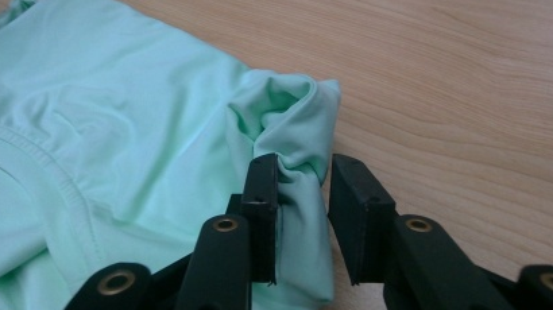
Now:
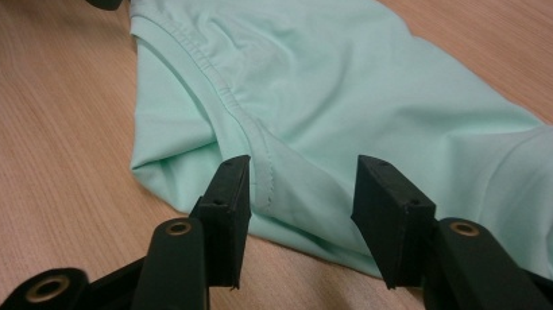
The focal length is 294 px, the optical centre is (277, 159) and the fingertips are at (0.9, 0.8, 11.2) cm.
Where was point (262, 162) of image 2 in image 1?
[88, 254]
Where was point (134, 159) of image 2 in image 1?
out of view
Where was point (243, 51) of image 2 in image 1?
[84, 136]
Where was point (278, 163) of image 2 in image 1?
[105, 249]
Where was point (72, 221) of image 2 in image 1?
out of view
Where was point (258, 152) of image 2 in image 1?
[84, 245]
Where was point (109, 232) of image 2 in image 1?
out of view
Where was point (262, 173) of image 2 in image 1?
[90, 265]
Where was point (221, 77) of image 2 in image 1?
[63, 170]
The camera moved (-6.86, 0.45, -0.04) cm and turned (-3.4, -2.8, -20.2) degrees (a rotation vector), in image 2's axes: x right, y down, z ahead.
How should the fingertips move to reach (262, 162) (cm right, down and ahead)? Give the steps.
Same point in image 1: (88, 254)
Lens distortion: small
With the camera's turn undone = (88, 254) rotated by (3.4, 2.8, 20.2) degrees = (92, 168)
Parallax in x = 92 − 262 = -170 px
Pixels from centre = 92 − 277 = -185 px
Depth = (focal length × move right − pixels from centre × move ahead) / parallax = (294 × (-6.86) − (-185) × (-0.04)) / (-170) = (-2016.84 − 7.4) / (-170) = -2024.24 / (-170) = 11.9 cm
Right of the camera = (x − centre x) × depth / focal length = (262 − 277) × 11.9 / 294 = -0.6 cm
Down from the camera = (y − centre y) × depth / focal length = (162 − 159) × 11.9 / 294 = 0.1 cm
Offset = (right, down, depth) − fingertips = (-0.6, 0.1, 11.9) − (0.9, 0.8, 11.2) = (-1.5, -0.7, 0.7) cm
Would closing now pinch that exact spot? maybe
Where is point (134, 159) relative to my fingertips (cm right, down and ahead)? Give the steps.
Same point in image 1: out of view, so can't triangulate
Depth ≈ 11.6 cm
Right of the camera = (x − centre x) × depth / focal length = (134 − 277) × 11.6 / 294 = -5.6 cm
Down from the camera = (y − centre y) × depth / focal length = (159 − 159) × 11.6 / 294 = 0.0 cm
Offset = (right, down, depth) − fingertips = (-5.6, 0.0, 11.6) − (0.9, 0.8, 11.2) = (-6.5, -0.8, 0.4) cm
Would closing now pinch that exact spot? no
